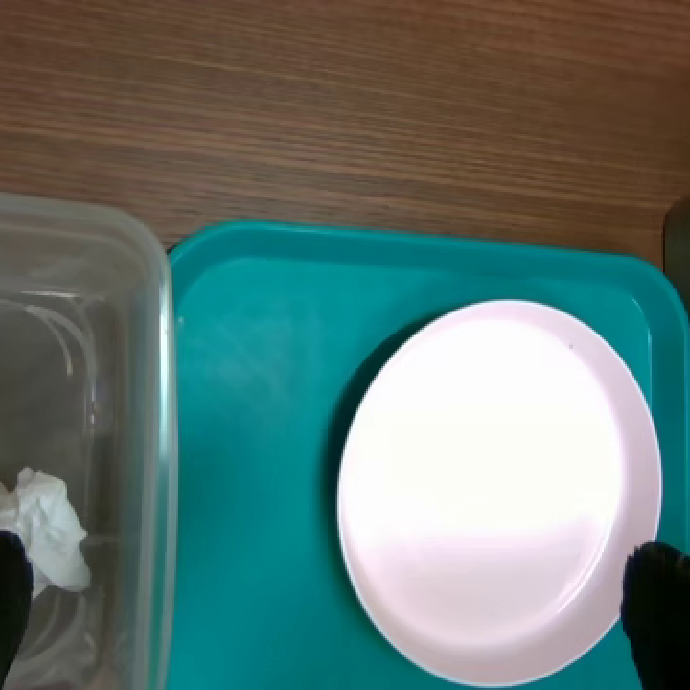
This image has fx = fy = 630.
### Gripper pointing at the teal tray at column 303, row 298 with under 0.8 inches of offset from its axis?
No

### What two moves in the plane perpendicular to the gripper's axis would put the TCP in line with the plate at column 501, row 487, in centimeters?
Right: 9 centimeters, then down: 14 centimeters

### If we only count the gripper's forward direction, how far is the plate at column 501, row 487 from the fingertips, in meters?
0.19 meters

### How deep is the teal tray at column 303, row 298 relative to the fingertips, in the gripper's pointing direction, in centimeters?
21 centimeters

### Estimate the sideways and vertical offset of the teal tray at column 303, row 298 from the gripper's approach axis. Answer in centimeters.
Left: 1 centimeter; down: 4 centimeters

